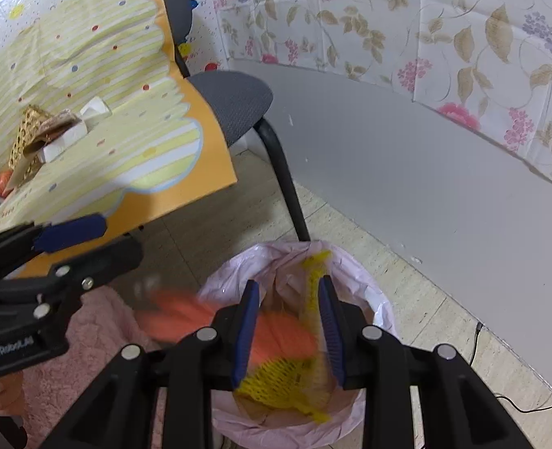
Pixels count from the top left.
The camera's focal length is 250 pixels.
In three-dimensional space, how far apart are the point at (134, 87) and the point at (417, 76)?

About 56.4 cm.

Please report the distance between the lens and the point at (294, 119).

About 65.7 cm.

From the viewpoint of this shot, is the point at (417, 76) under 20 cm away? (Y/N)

N.

